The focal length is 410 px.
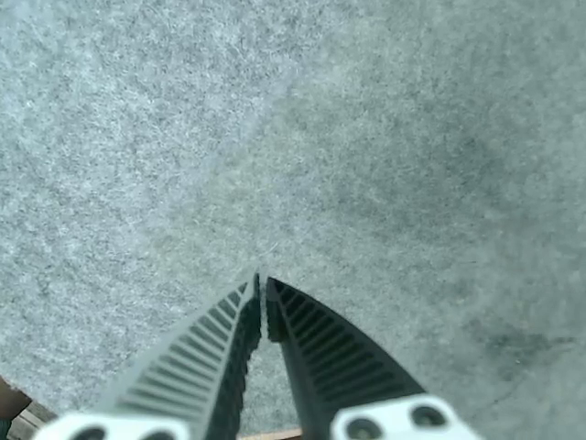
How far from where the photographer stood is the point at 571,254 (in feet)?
0.603

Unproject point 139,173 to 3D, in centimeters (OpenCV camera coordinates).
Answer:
(-6.3, -2.0, 17.4)

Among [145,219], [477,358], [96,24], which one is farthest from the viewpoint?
[477,358]

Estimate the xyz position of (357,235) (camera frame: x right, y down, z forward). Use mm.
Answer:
(29, 6, 181)

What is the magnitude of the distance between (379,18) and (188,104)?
0.264ft

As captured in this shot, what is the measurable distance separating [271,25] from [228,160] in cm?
5.4

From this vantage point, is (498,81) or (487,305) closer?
(498,81)

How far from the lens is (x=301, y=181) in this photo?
0.572ft

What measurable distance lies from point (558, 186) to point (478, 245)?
40mm

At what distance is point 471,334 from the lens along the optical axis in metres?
0.196

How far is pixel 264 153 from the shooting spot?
6.73 inches

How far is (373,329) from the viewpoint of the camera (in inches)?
7.69

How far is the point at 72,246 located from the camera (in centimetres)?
18.3

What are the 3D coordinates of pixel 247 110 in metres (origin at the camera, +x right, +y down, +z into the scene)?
(-0.017, -0.044, 0.166)

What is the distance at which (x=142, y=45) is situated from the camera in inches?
6.25

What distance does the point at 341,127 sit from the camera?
0.551 ft

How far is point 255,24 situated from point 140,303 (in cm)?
13.0

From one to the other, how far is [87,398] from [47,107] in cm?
13.9

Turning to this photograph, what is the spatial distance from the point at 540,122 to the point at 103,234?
7.42 inches

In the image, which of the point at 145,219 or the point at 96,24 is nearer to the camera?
the point at 96,24

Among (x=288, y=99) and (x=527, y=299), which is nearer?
(x=288, y=99)

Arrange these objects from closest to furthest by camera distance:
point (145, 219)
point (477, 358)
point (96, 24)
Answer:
1. point (96, 24)
2. point (145, 219)
3. point (477, 358)

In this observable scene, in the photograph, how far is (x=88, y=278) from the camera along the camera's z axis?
0.614 feet
